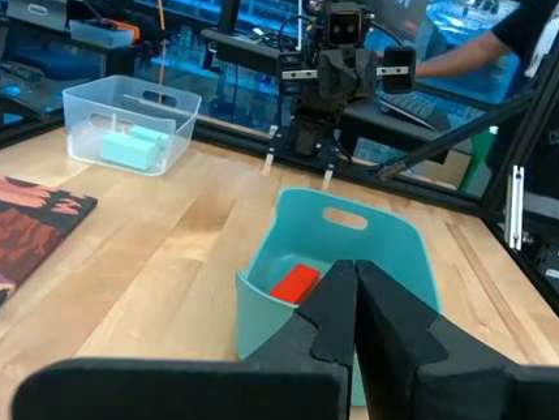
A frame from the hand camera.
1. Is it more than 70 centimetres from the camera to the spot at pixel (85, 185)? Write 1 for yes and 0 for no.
0
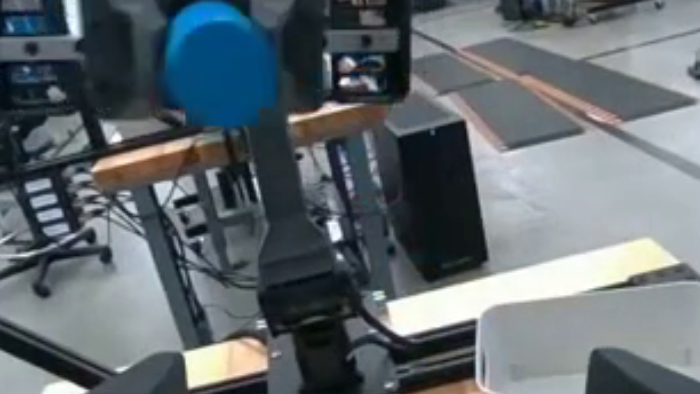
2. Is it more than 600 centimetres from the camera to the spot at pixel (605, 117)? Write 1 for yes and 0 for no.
0
